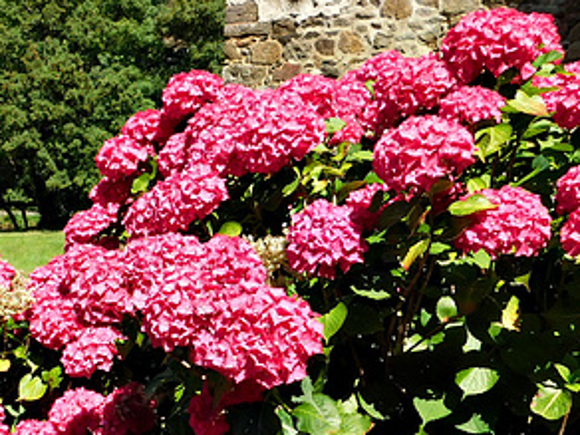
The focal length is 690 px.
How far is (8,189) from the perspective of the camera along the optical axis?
24.6 metres

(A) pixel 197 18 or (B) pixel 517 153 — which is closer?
(B) pixel 517 153

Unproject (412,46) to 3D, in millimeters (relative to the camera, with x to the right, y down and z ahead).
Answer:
(877, -1253, 5655)

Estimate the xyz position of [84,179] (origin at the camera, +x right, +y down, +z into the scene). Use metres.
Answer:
(-7.20, -1.33, 23.78)

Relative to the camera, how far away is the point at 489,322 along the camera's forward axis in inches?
81.3

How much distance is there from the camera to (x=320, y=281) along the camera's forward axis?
2227 mm

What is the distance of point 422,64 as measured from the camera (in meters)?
2.44

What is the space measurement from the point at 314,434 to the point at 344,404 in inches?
12.4

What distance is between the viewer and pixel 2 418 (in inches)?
88.7

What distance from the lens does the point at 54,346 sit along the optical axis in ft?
7.51

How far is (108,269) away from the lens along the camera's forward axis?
2.18m

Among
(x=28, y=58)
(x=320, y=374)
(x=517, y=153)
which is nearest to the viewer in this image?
(x=320, y=374)

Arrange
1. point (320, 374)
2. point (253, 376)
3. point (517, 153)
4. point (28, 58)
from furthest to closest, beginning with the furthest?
point (28, 58) > point (517, 153) > point (320, 374) > point (253, 376)

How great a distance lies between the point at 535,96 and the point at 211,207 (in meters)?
1.11

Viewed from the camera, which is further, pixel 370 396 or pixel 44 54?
pixel 44 54

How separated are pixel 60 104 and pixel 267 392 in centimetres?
2404

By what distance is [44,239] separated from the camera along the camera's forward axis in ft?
60.8

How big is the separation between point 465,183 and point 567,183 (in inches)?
10.6

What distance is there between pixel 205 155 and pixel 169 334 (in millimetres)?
791

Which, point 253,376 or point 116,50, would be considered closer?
point 253,376

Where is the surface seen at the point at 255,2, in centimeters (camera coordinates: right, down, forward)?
(-33, -179, 618)

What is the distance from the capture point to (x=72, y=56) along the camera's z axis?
80.9 ft

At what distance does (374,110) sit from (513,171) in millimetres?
496
